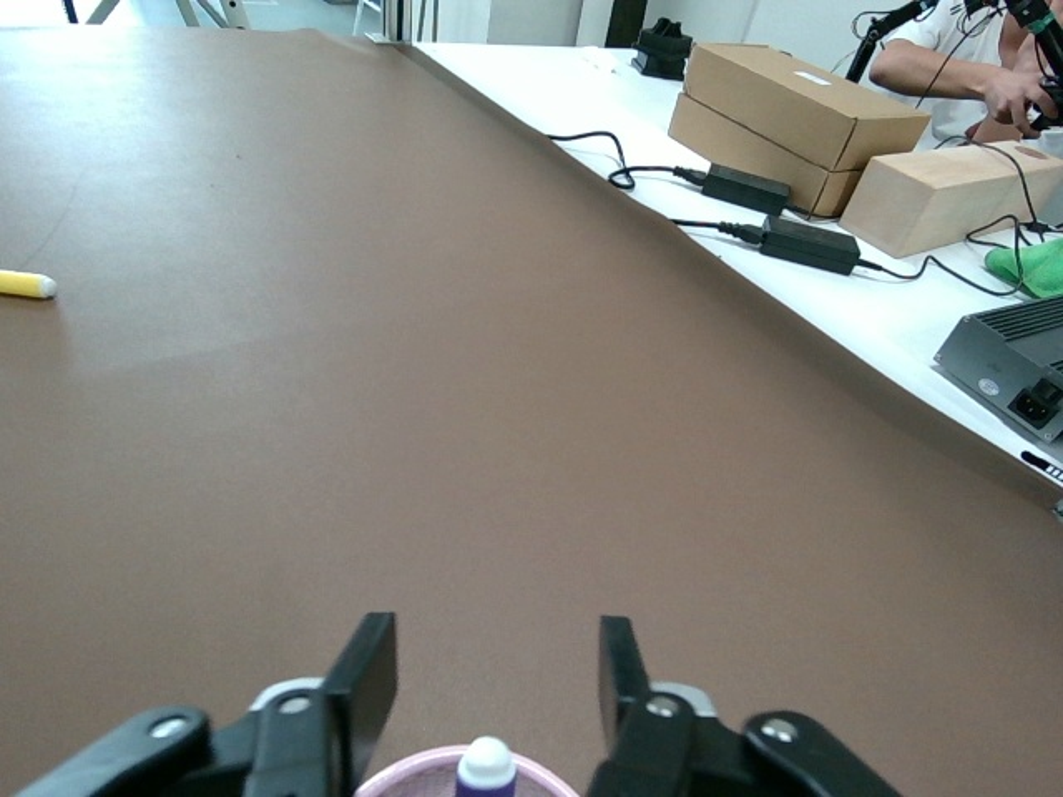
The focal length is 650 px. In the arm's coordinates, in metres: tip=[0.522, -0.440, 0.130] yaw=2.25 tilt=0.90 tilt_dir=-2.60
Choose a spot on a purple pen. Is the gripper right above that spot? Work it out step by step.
Purple pen: pixel (487, 767)
Going straight down, the gripper lands: below the image
Offset right in the image: about 0.000 m
Offset up in the image: about -0.022 m, after correcting for the viewing angle (in raw pixels, the point is above the landing spot)
Image right, in the arm's axes = (cos(yaw), sin(yaw)) = (cos(2.25), sin(2.25)) = (-0.628, 0.778)
Image up, in the arm's axes = (-sin(yaw), cos(yaw)) = (-0.778, -0.628)
Move = offset right * image right + offset up * image up = 0.000 * (-0.628, 0.778) + (-0.022) * (-0.778, -0.628) = (0.017, 0.014) m
New position = tip + move = (0.522, -0.440) + (0.017, 0.014) = (0.539, -0.426) m
Length of the move = sqrt(0.017^2 + 0.014^2) = 0.022 m
Lined up (within 0.02 m)? 0.022 >= 0.02, so no
